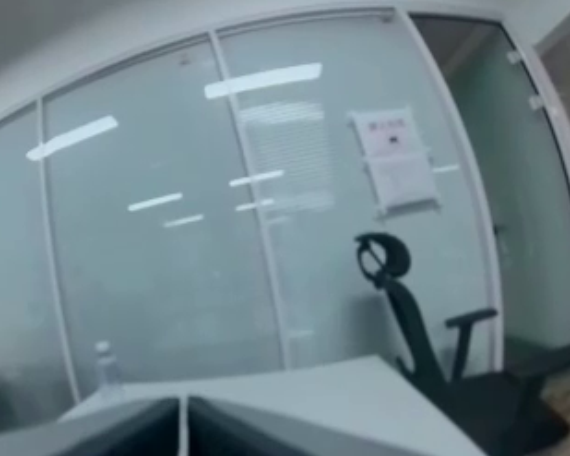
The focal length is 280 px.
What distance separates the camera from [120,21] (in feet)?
4.412

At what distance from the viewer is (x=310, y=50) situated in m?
1.398

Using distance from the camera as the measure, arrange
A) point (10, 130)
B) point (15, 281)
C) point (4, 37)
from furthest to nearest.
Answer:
point (4, 37) > point (10, 130) > point (15, 281)

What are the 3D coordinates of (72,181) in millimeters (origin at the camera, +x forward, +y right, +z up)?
(1154, -1067, 281)

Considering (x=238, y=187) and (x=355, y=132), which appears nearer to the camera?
(x=238, y=187)

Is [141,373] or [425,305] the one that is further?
[425,305]

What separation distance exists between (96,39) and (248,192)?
4.595 ft

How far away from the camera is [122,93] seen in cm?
125.8

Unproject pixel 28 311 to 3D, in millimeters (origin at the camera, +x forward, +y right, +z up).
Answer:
(1009, -1345, -428)

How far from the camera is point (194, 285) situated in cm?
115.2

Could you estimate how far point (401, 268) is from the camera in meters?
0.841

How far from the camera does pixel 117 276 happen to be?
1112 millimetres

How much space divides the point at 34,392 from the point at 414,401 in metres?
1.778

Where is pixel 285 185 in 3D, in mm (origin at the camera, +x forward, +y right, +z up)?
(1267, 3, 187)

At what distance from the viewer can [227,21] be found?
1355mm

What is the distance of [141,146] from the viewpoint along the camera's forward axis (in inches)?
48.10

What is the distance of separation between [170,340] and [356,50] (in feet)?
5.662

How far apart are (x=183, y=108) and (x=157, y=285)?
0.881 metres

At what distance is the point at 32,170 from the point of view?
113.1 cm

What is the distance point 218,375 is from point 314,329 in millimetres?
471

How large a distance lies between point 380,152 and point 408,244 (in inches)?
16.83

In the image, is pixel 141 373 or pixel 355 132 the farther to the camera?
pixel 355 132

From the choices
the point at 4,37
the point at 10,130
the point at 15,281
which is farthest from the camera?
the point at 4,37
